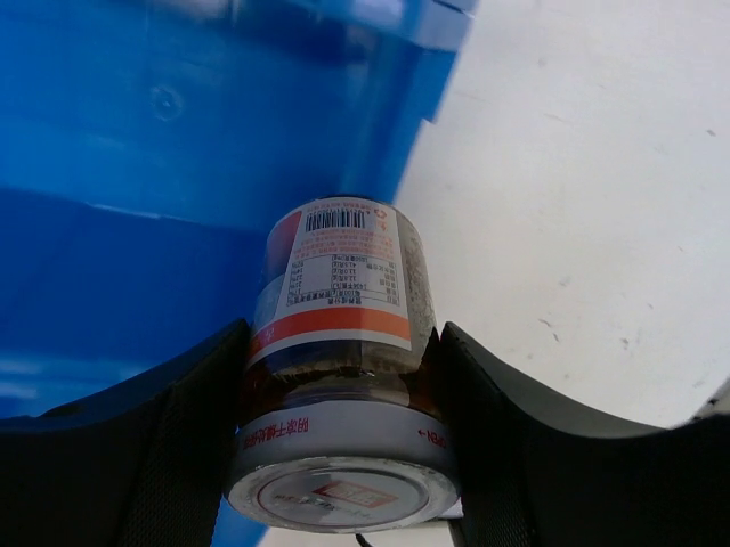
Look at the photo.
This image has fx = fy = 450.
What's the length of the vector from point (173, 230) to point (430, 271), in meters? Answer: 0.160
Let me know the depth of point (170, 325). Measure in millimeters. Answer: 188
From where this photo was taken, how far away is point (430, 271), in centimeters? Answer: 30.0
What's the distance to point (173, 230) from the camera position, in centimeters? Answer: 24.2
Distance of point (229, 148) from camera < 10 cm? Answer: No.
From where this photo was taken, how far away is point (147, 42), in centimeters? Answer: 19.9
